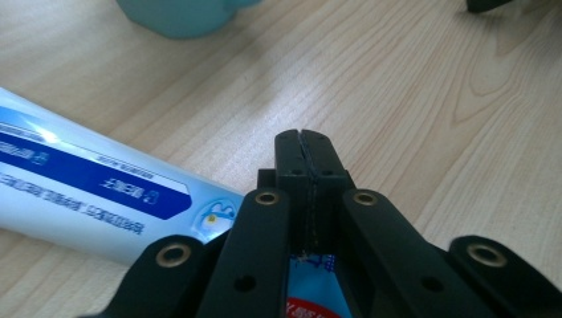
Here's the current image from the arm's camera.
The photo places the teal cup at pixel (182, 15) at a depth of 14.7 cm.
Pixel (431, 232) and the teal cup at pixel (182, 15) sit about 16.6 cm from each other.
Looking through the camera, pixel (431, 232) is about 13.9 cm away.
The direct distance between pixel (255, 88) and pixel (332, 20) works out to 7.4 cm.
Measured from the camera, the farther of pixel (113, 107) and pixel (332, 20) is pixel (332, 20).
